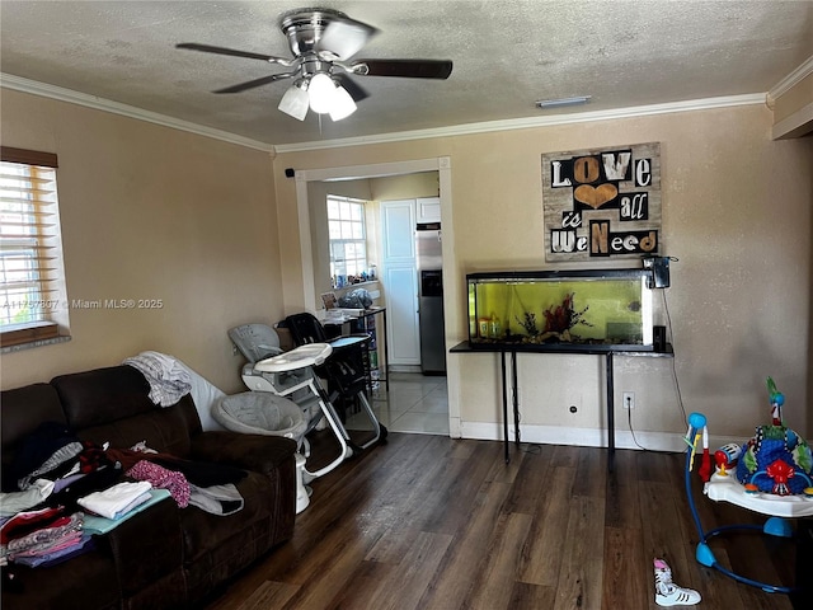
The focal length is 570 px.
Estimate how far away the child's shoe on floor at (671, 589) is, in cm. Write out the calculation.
Endpoints: (662, 559), (662, 607)
Real size: about 19.7 cm
Size in the image = 607 - 559 = 48 px
Depth = focal length * real size / size in the image = 570 * 19.7 / 48 = 233.9 cm
